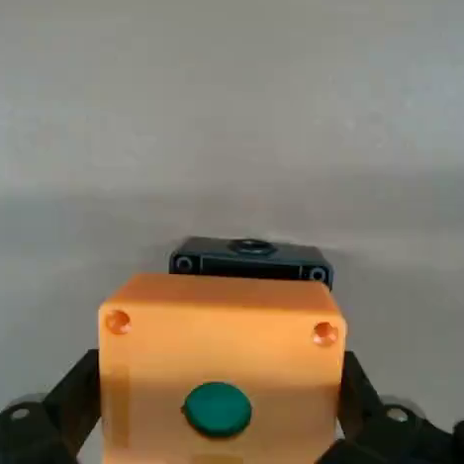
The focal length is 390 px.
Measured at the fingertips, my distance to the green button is 1.6 inches.
